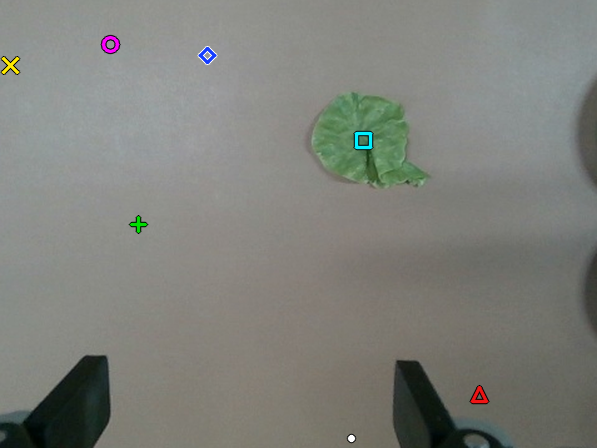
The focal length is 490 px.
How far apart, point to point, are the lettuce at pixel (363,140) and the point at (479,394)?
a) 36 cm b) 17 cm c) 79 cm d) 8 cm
a
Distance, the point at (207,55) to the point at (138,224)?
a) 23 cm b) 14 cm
a
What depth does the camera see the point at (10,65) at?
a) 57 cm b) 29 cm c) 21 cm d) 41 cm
a
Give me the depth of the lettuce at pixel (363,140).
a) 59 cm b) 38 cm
a
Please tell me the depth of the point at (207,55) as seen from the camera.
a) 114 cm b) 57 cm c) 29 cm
b
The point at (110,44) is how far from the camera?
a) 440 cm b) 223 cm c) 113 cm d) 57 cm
d
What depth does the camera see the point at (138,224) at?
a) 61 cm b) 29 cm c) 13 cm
a
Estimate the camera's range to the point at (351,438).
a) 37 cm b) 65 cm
b
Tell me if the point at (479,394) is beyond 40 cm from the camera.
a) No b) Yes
b
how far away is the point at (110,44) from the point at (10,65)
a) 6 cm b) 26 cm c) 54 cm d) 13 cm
d
